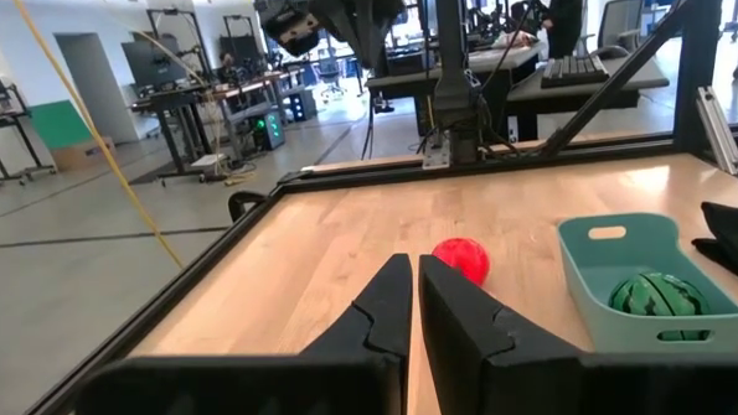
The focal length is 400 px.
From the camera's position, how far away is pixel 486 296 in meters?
0.078

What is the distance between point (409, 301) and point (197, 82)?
4367mm

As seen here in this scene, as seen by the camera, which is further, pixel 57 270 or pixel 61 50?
pixel 61 50

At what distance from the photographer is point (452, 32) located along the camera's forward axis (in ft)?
2.122

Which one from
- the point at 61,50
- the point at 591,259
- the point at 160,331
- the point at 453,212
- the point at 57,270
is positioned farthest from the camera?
the point at 61,50

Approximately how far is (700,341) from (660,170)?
0.439 meters

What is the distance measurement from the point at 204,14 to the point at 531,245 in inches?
216.64

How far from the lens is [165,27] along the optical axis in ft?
14.194

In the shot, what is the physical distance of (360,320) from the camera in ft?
0.226

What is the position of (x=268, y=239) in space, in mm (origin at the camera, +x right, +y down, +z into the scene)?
(-156, 50, 631)

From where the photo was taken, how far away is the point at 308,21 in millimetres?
378

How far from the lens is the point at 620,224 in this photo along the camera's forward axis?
38.4cm

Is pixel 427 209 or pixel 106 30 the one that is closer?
pixel 427 209

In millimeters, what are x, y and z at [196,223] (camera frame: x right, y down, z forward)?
(-1357, 127, 3195)

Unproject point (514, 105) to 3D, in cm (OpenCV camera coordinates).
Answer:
(38.7, -27.1, 105.5)

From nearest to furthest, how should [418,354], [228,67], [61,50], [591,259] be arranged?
[418,354], [591,259], [228,67], [61,50]

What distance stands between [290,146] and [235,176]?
0.888 m

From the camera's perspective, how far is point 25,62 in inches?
201.07

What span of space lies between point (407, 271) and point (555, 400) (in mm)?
55

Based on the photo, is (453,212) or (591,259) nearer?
(591,259)

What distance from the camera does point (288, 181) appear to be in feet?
2.730

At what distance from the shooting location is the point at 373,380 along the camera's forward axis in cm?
3.5

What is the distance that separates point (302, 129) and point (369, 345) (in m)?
5.314
